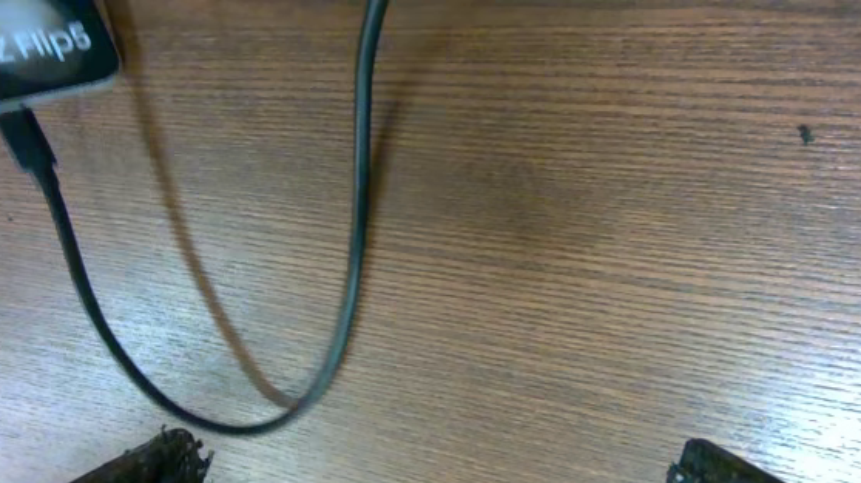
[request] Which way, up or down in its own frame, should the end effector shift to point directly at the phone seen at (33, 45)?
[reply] up
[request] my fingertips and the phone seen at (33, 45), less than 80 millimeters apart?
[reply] nope
